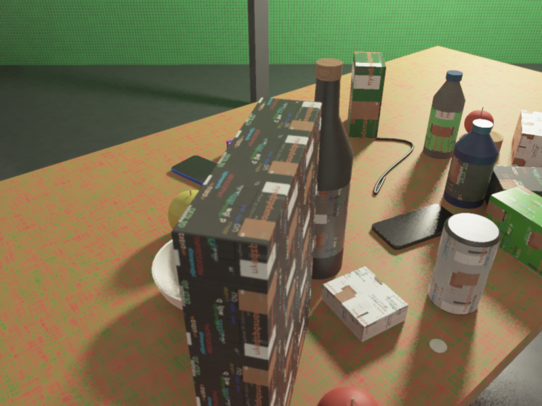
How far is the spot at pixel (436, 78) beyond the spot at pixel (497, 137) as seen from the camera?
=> 38.7 cm
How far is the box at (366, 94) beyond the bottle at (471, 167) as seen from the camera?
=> 21.8 cm
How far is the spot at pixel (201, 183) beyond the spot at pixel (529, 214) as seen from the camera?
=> 20.4 cm
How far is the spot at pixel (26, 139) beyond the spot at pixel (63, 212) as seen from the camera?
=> 176.2 cm
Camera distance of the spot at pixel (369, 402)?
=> 45.5 cm
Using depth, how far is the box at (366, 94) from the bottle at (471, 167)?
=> 30.6 cm
